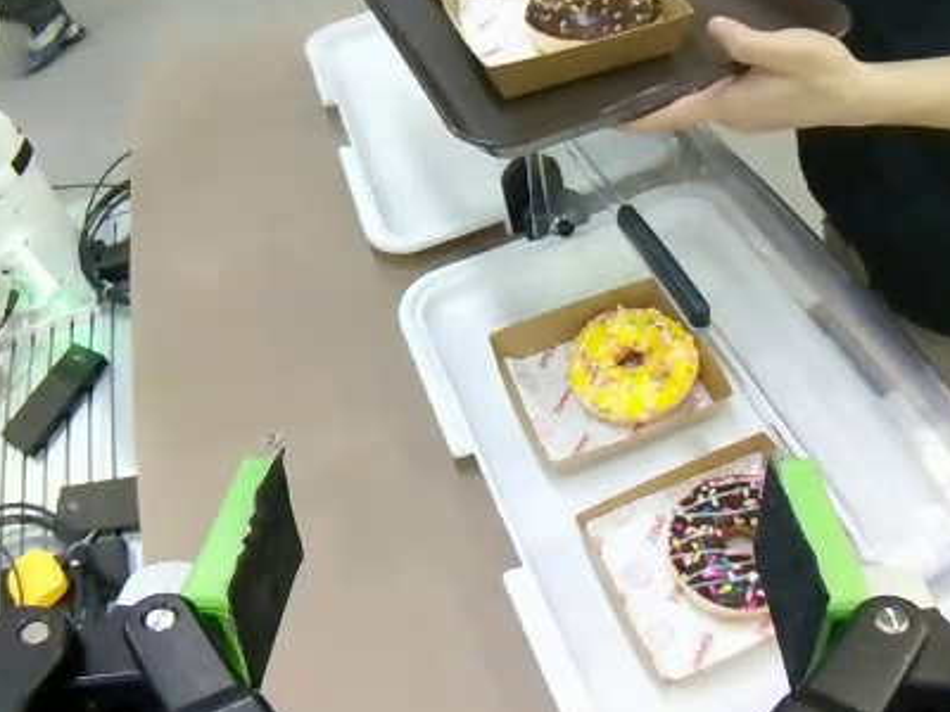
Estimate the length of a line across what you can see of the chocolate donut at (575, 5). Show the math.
Actual span ≈ 9.1 cm
Opposite edges: (528, 7), (663, 7)
Span in the image = 663 − 528 = 135 px
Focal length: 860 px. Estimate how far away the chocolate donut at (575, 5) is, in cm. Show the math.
Depth = focal length × actual span / span in the image = 860 × 9.1 / 135 = 58.0 cm
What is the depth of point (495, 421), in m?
0.619
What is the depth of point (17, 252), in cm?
96.9
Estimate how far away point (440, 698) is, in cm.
48.3
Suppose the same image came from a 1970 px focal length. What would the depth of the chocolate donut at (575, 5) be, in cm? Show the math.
Depth = focal length × actual span / span in the image = 1970 × 9.1 / 135 = 132.8 cm
